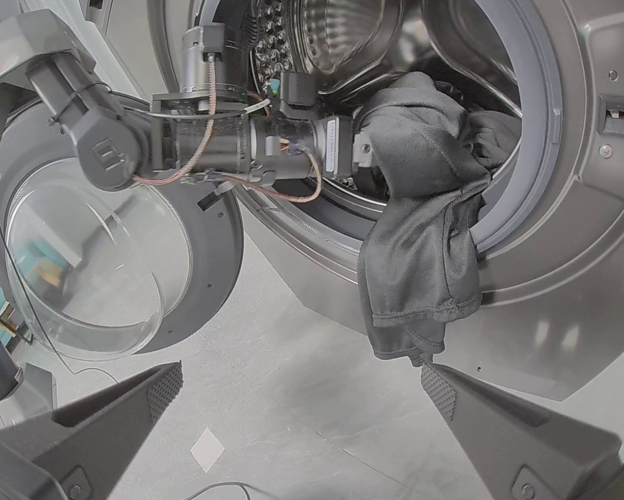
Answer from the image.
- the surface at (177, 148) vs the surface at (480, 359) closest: The surface at (177, 148)
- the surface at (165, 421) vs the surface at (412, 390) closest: The surface at (412, 390)
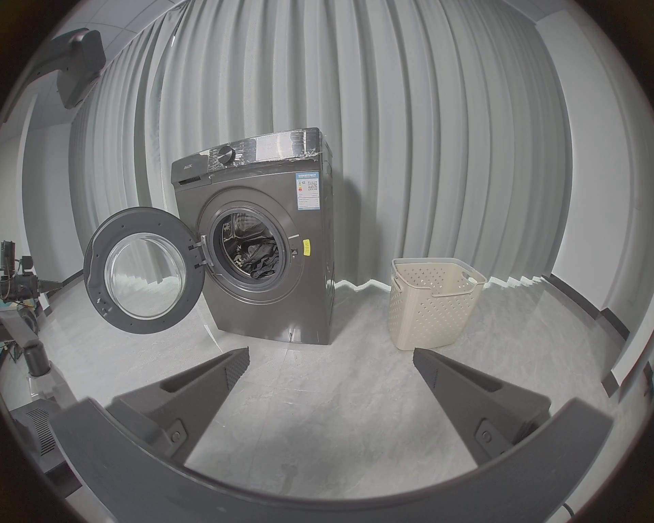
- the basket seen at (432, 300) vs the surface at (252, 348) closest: The basket seen at (432, 300)
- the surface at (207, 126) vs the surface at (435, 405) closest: The surface at (435, 405)
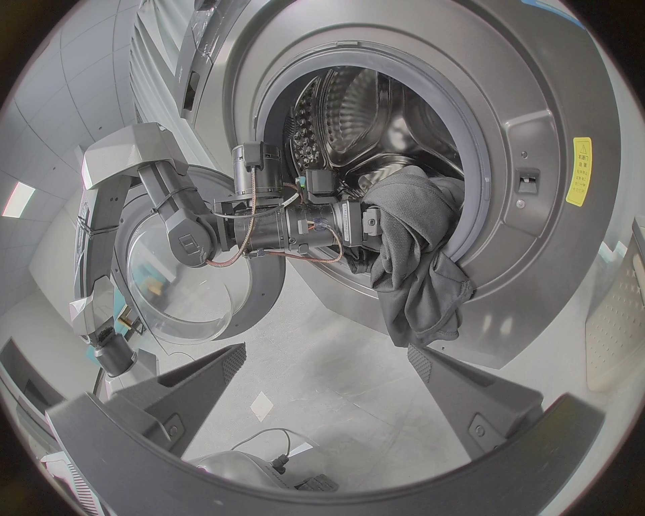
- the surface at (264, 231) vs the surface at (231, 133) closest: The surface at (264, 231)
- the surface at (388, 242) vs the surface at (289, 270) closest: The surface at (388, 242)
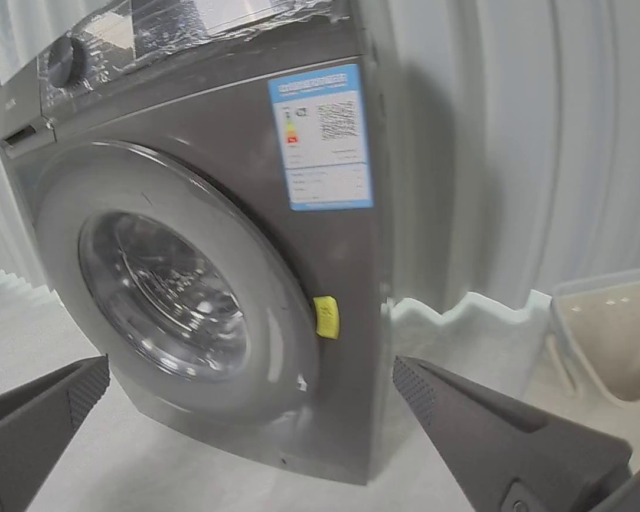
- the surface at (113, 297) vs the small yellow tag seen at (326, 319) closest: The small yellow tag seen at (326, 319)
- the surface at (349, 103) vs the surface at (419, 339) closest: The surface at (349, 103)
